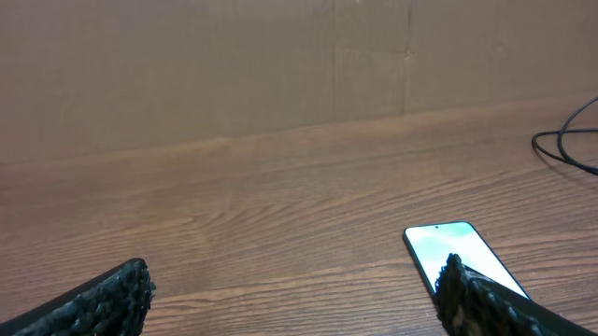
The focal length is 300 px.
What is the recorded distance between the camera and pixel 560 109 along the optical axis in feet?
1.95

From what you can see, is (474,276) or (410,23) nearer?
(474,276)

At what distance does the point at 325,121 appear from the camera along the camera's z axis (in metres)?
0.63

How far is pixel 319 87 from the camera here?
0.60 metres

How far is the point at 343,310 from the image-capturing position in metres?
0.27

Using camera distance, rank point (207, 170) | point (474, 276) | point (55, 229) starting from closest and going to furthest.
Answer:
1. point (474, 276)
2. point (55, 229)
3. point (207, 170)

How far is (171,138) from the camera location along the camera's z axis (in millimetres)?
605

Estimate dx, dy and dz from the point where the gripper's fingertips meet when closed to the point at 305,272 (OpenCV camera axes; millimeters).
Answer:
(6, 70, 209)

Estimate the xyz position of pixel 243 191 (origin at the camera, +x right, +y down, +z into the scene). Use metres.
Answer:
(-0.081, 0.033, 0.437)

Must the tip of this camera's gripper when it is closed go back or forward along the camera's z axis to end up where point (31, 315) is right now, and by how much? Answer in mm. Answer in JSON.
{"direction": "back", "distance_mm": 35}

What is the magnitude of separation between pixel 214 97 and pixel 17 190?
0.36 meters

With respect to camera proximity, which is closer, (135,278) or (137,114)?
(135,278)

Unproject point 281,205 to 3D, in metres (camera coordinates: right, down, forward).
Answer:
(-0.024, 0.049, 0.401)

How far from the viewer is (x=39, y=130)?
564 millimetres

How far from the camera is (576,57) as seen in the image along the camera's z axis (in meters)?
0.64

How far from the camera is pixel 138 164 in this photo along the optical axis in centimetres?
54.0

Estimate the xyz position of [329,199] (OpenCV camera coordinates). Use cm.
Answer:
(3.9, 4.0, 40.5)

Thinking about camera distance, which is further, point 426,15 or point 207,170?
point 426,15

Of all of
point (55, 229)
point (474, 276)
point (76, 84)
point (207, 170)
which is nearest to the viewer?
point (474, 276)

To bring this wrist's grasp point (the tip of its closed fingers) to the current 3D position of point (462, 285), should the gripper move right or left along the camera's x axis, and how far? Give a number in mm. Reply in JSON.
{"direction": "right", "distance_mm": 47}

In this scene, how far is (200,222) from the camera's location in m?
0.39

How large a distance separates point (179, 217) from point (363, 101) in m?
0.42

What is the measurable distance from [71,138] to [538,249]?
2.456 feet

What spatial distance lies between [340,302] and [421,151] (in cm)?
31.4

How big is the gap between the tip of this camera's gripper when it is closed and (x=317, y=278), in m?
0.21

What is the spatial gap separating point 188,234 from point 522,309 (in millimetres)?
356

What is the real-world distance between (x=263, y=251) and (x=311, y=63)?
38.1 cm
